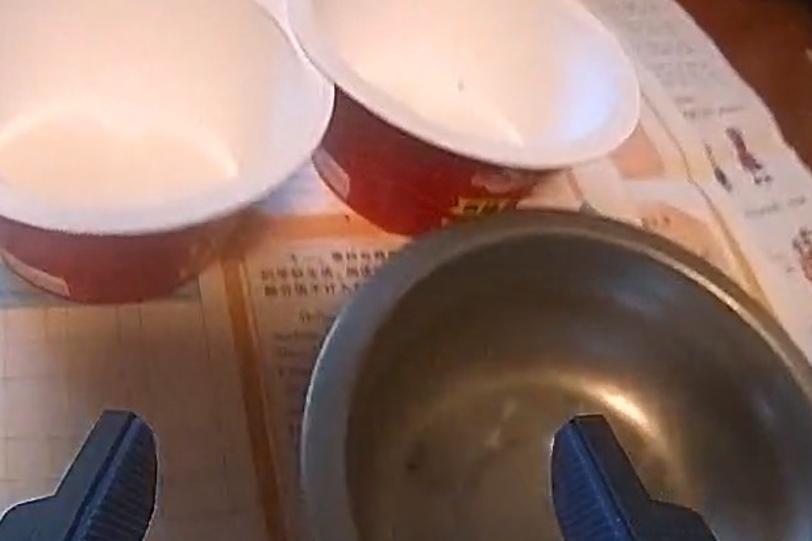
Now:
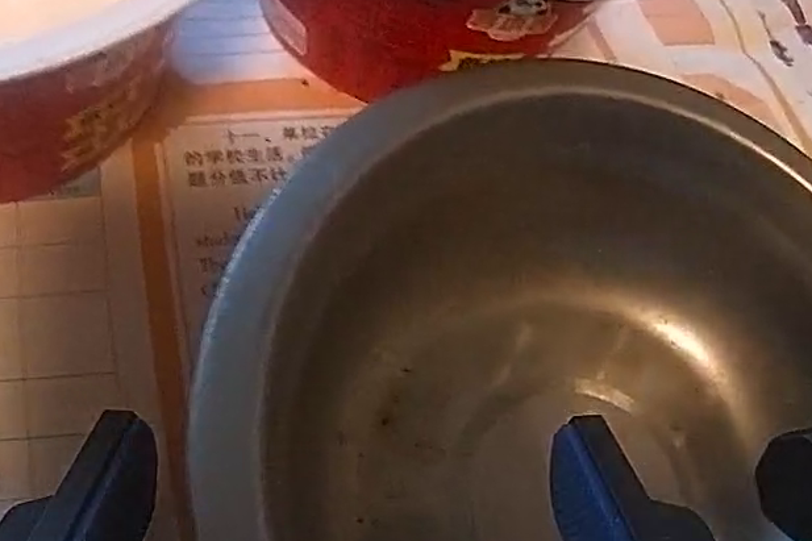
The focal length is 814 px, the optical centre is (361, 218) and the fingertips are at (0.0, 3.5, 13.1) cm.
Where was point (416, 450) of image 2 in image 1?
[434, 486]
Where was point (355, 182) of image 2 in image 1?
[396, 302]
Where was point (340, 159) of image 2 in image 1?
[386, 287]
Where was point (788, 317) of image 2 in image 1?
[713, 399]
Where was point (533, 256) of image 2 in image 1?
[517, 349]
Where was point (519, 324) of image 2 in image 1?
[505, 399]
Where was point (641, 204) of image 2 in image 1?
[597, 313]
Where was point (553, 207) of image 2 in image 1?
[531, 313]
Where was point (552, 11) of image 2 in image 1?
[532, 173]
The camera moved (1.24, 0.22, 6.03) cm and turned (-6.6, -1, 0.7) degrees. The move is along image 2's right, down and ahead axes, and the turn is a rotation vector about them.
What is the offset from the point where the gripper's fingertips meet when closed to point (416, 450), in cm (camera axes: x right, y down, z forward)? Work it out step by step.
Same point in image 1: (434, 486)
Lens distortion: too large to triangulate
Depth ≈ 14.0 cm
Right of the camera = (x - centre x) * depth / focal length = (416 - 361) * 14.0 / 814 = 0.9 cm
Down from the camera = (y - centre y) * depth / focal length = (450 - 218) * 14.0 / 814 = 4.0 cm
Offset = (right, down, depth) - fingertips = (0.9, 4.0, 14.0) - (0.0, 3.5, 13.1) = (0.9, 0.5, 0.9) cm
Between the fingers? maybe
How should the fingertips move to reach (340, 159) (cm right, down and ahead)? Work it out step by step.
Same point in image 1: (386, 287)
Lens distortion: small
Without the rotation = (386, 287) rotated by (6.6, 1, -0.7) degrees = (400, 193)
Shift in x = 400 - 340 = 60 px
Pixels from centre = 400 - 361 = 39 px
Depth = (focal length * move right - pixels from centre * move ahead) / shift = (814 * 1.24 - 39 * 6.03) / 60 = (1009.36 - 235.17) / 60 = 774.19 / 60 = 12.9 cm
Right of the camera = (x - centre x) * depth / focal length = (340 - 361) * 12.9 / 814 = -0.3 cm
Down from the camera = (y - centre y) * depth / focal length = (159 - 218) * 12.9 / 814 = -0.9 cm
Offset = (right, down, depth) - fingertips = (-0.3, -0.9, 12.9) - (0.0, 3.5, 13.1) = (-0.3, -4.4, -0.2) cm
Between the fingers? no
